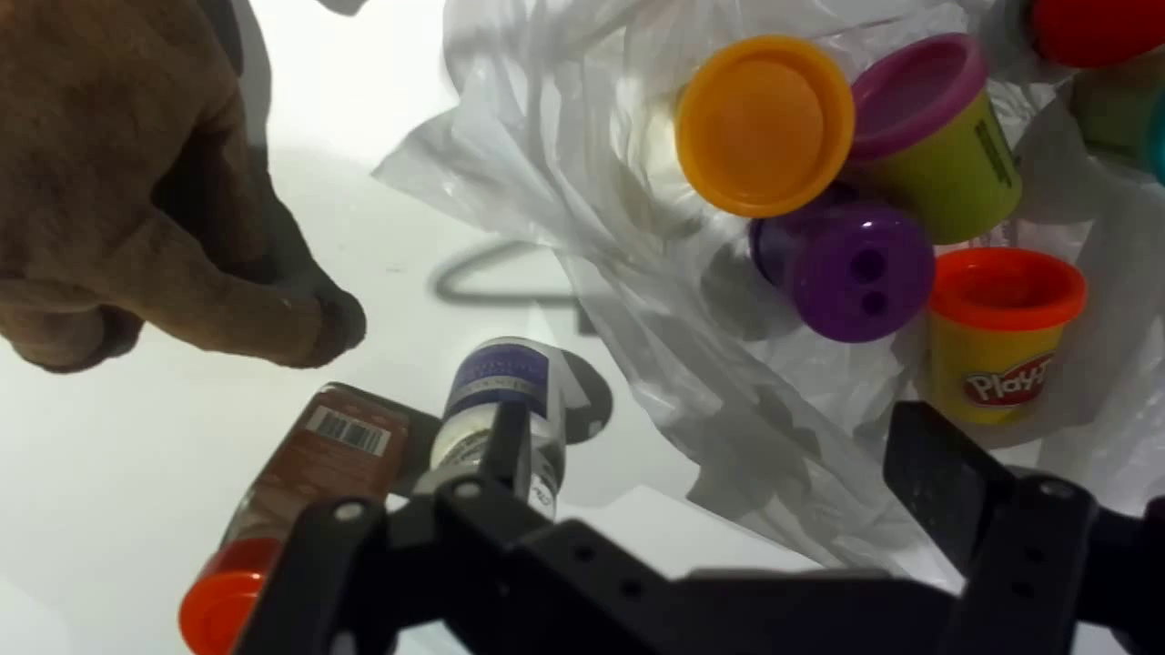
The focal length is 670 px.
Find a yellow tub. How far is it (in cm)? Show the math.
Pixel: (993, 343)
Endpoints: (1007, 248), (1007, 424)
Size in pixels = 424 − 248 = 176 px
Real size ≈ 6.7 cm
Distance = focal length × real size / size in pixels = 670 × 6.7 / 176 = 25.5 cm
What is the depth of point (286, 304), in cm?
23.6
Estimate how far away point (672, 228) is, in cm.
24.8
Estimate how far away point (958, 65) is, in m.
0.203
